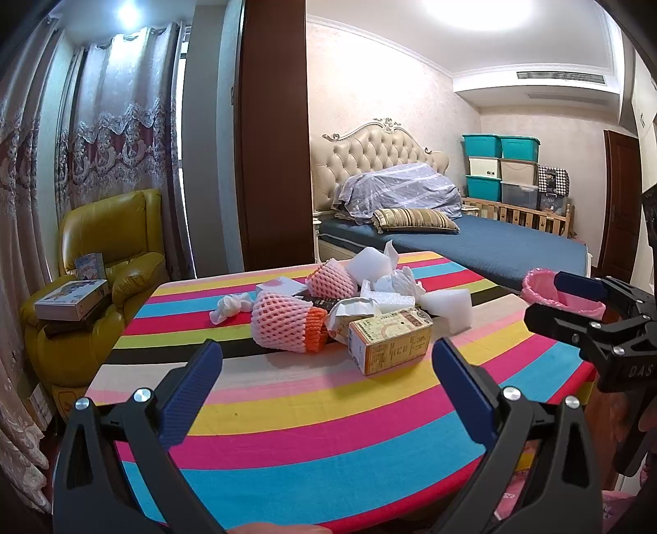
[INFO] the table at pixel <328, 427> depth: 0.23 m.
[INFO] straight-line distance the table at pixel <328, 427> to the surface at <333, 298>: 0.22 m.
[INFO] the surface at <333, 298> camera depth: 0.41 m.
